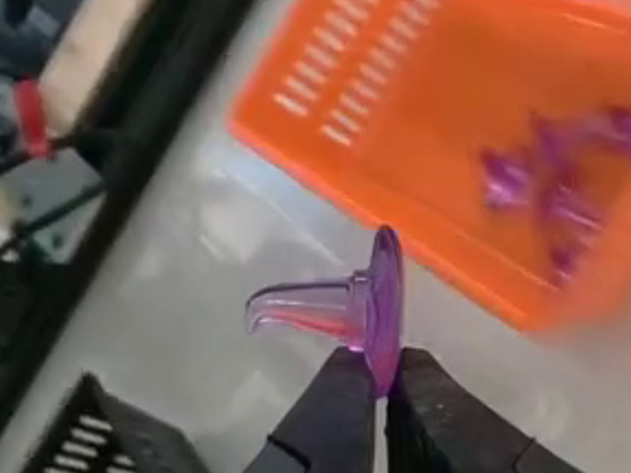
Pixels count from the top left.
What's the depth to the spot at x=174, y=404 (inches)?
About 12.8 in.
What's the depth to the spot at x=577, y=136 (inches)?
About 9.3 in.
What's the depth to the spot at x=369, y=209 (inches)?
About 8.5 in.
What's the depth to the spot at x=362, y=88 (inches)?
About 11.3 in.
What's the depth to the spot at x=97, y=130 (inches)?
About 15.7 in.
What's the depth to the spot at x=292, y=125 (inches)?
About 10.9 in.
